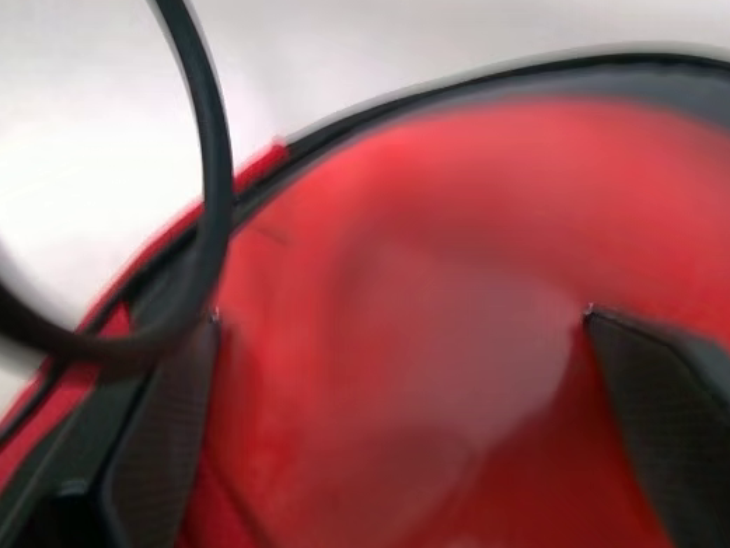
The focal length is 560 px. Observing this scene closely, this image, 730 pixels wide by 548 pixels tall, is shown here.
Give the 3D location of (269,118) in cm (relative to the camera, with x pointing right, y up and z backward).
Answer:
(-2.3, 3.8, -13.3)

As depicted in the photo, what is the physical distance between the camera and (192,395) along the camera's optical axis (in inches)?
3.20

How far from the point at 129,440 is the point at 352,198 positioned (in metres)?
0.065

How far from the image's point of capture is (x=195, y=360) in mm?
84

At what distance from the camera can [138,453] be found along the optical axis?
6.5 centimetres

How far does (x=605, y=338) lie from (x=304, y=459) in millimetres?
54

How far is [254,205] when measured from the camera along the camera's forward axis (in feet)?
0.365

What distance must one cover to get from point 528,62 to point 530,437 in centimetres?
10.2

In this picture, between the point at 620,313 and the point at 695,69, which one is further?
the point at 695,69

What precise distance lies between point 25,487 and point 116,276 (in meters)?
0.062

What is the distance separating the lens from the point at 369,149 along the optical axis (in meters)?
0.117

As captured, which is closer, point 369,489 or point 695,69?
point 369,489

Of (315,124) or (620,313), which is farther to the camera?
(315,124)

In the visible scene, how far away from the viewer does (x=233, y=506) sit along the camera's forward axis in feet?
0.278

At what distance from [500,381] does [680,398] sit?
2.9 cm

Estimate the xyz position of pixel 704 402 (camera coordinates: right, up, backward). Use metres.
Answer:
(0.043, -0.016, -0.071)

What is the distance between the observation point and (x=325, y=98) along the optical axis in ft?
0.454

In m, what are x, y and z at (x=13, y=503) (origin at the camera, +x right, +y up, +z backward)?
(-0.036, -0.024, -0.055)

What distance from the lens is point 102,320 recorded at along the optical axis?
0.103 metres

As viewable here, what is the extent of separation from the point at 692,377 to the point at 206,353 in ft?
0.234

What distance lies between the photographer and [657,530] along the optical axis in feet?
0.280
